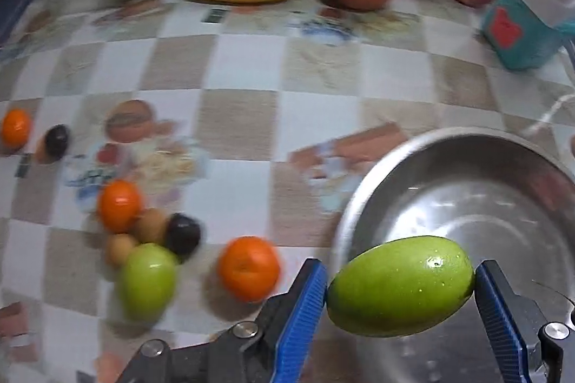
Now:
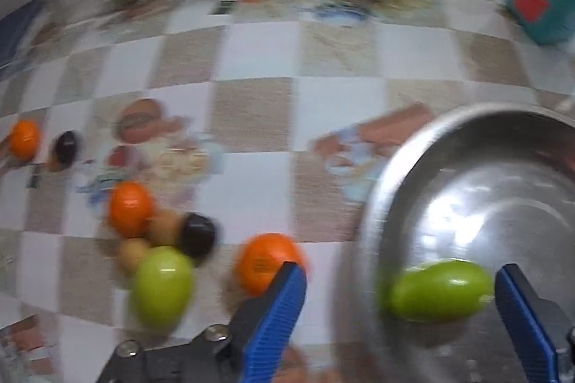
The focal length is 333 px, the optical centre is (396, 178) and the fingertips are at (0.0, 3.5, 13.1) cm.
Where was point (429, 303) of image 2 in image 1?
[398, 305]
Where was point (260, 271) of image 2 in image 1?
[241, 270]
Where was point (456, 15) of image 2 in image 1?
[434, 39]
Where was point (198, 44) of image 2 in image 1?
[190, 51]
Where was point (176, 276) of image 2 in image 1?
[162, 272]
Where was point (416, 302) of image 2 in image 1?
[385, 305]
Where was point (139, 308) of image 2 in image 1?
[125, 300]
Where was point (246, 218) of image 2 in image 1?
[227, 221]
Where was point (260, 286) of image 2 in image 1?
[240, 284]
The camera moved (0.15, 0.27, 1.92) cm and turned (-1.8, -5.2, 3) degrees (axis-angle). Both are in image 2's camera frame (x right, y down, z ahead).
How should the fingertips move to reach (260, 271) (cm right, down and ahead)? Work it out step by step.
Same point in image 1: (241, 270)
Lens distortion: too large to triangulate
Estimated depth ≈ 15.2 cm
Right of the camera ≈ -6.8 cm
Down from the camera ≈ 4.7 cm
Offset = (right, down, depth) − fingertips = (-6.8, 4.7, 15.2) − (0.0, 3.5, 13.1) = (-6.8, 1.2, 2.1) cm
Would the fingertips close on that exact spot? no
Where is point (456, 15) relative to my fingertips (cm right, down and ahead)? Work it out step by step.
Same point in image 1: (434, 39)
Lens distortion: too large to triangulate
Estimated depth ≈ 28.8 cm
Right of the camera ≈ 5.7 cm
Down from the camera ≈ -15.5 cm
Offset = (right, down, depth) − fingertips = (5.7, -15.5, 28.8) − (0.0, 3.5, 13.1) = (5.7, -19.0, 15.7) cm
Would the fingertips close on that exact spot? no
